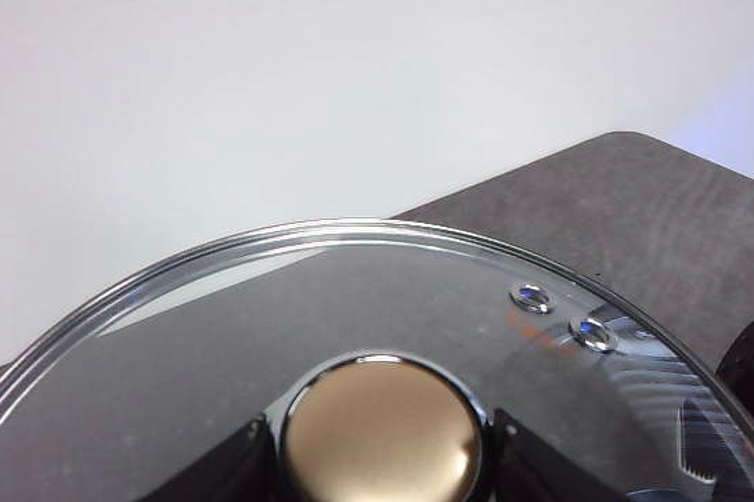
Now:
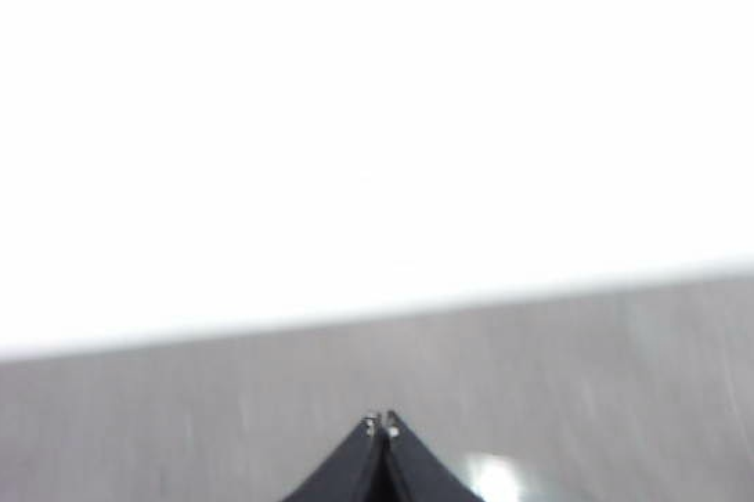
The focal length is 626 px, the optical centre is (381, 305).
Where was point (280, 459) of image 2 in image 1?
out of view
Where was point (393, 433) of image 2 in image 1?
on the gripper
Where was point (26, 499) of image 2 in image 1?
out of view
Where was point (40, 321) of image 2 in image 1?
out of view
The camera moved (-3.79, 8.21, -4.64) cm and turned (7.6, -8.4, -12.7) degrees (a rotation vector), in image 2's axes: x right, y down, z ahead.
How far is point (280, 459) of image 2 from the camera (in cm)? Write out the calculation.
In image 1: out of view, so can't triangulate
Estimated depth ≈ 64.0 cm
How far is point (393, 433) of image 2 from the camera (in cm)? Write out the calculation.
In image 1: it moves with the camera, so can't triangulate
Estimated depth ≈ 11.8 cm
